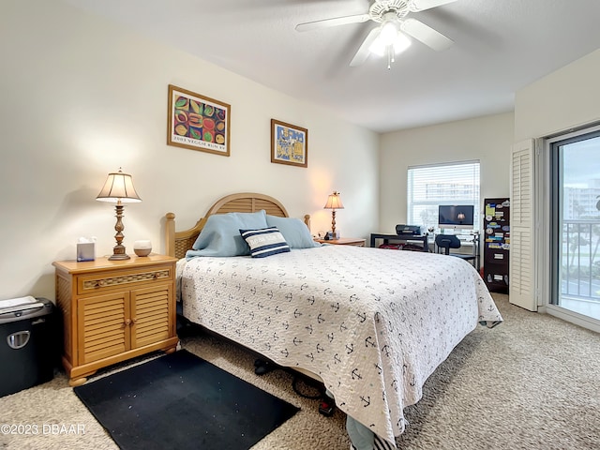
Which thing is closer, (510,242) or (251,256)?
(251,256)

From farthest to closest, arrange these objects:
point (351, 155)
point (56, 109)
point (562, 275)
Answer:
point (351, 155) → point (562, 275) → point (56, 109)

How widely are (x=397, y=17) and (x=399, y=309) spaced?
1882mm

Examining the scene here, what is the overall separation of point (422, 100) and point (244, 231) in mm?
3000

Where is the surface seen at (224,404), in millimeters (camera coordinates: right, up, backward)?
(-424, -1009, -1698)

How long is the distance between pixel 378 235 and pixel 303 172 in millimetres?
1855

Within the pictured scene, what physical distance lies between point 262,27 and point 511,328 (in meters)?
3.48

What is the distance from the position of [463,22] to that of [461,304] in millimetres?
2151

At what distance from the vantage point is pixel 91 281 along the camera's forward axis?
1.93 meters

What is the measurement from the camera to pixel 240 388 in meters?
1.85

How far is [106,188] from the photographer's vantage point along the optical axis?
218 centimetres

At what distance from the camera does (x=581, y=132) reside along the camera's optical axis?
9.75ft

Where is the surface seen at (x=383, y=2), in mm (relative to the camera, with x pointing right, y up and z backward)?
(541, 1437, -1950)

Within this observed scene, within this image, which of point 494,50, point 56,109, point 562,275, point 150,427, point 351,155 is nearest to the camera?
point 150,427

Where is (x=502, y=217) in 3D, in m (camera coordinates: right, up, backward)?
(2.72, 0.09, -4.07)

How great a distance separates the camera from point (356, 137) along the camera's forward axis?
512 centimetres

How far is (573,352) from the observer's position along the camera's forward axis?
2.37 m

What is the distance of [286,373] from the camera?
2047 millimetres

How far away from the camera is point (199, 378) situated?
1.97m

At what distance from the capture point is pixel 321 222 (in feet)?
14.7

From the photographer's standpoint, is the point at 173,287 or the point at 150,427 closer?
the point at 150,427

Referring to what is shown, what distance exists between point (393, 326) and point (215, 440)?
996 mm

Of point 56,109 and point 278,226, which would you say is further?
point 278,226
